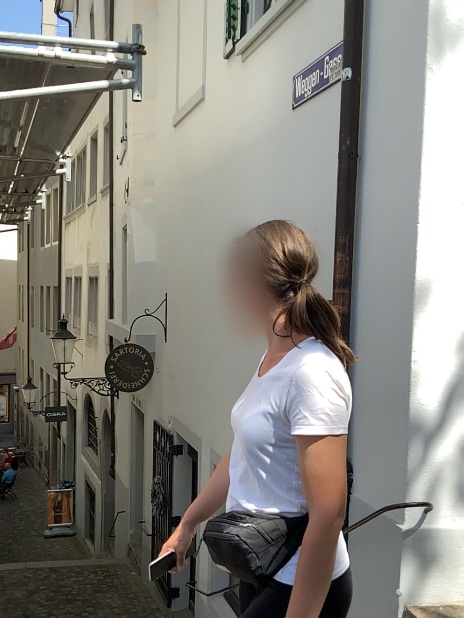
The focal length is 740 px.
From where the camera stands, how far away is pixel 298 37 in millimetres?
4596

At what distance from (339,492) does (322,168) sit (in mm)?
3200

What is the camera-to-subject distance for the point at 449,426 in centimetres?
346

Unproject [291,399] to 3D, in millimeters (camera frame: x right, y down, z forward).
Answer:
(119, 182, 1477)

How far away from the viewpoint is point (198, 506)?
1913 mm

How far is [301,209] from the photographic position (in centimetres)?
449

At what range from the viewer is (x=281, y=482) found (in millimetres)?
1510

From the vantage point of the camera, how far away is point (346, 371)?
4.78 ft

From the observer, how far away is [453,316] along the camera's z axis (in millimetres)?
3431

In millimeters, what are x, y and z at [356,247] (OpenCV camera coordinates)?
(649, -317, 3873)

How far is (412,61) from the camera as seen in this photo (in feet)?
11.4

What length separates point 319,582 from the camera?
4.76 ft

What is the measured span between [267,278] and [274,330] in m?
0.12

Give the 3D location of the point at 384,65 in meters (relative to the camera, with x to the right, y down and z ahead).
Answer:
(0.74, -1.19, 3.69)
